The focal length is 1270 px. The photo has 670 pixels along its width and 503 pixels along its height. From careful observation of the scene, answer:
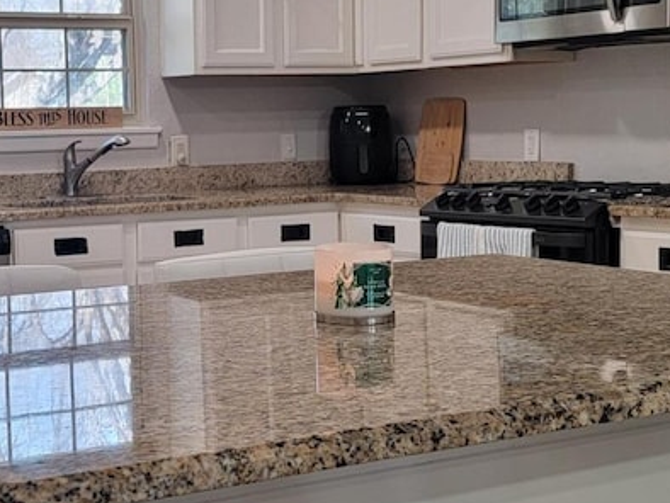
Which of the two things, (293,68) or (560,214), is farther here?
(293,68)

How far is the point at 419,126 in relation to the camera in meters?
5.58

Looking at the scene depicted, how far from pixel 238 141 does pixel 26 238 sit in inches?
55.8

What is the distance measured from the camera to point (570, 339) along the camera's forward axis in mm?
1608

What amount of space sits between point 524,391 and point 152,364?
1.45ft

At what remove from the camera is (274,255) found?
2489 mm

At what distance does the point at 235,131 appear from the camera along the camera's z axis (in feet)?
17.9

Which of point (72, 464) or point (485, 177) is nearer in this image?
point (72, 464)

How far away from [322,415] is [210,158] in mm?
4260

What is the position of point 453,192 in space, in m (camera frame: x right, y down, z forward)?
(0.41, -0.20, 4.38)

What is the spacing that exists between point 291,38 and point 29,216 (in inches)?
56.3

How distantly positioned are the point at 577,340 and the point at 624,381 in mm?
246

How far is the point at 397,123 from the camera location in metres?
5.72

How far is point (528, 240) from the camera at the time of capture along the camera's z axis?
4.00 metres

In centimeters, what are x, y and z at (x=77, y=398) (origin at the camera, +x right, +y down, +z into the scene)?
(-26, 15, 130)

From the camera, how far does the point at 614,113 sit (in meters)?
4.58

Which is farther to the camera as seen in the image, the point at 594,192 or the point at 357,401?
the point at 594,192

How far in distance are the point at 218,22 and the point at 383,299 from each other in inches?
134

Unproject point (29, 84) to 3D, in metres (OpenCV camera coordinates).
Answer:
(-1.23, -0.67, 5.05)

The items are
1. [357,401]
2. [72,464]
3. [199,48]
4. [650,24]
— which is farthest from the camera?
[199,48]

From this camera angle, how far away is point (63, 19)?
510 cm

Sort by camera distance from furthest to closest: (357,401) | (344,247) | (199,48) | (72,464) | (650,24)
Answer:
1. (199,48)
2. (650,24)
3. (344,247)
4. (357,401)
5. (72,464)

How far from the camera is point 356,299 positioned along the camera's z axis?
5.68 ft
